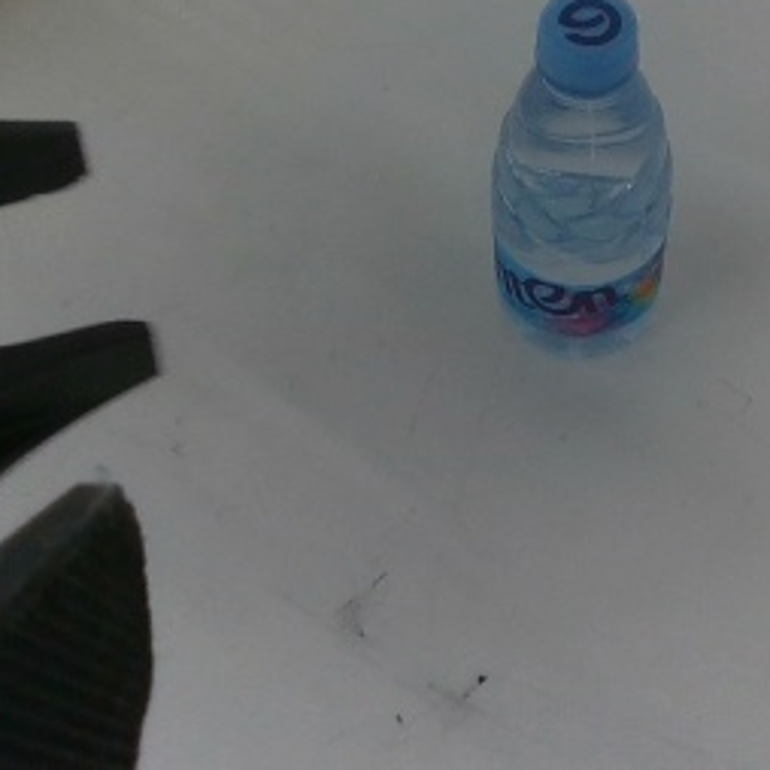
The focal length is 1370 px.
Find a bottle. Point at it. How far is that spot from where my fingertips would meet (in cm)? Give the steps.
Where the fingertips would meet: at (566, 589), depth ≈ 11.9 cm
Bottle: at (583, 168), depth ≈ 45.3 cm
Forward = object depth - fingertip depth = 45.3 - 11.9 = 33.4 cm
Right of the fingertips ≈ 2.4 cm
Down from the fingertips ≈ -5.0 cm
Distance = √(forward² + right² + down²) = √(33.4² + 2.4² + (-5.0)²) = 33.9 cm
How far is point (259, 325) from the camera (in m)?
0.567
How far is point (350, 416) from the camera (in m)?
0.544
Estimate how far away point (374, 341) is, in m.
0.562
